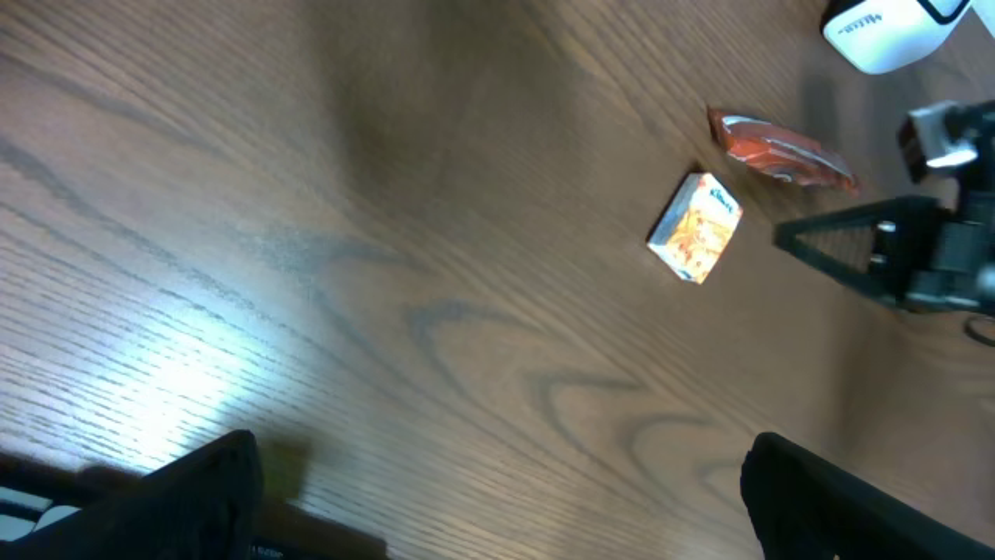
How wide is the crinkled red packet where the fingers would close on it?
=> 4.1 cm
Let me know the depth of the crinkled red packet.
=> The camera is 42.8 cm from the crinkled red packet.
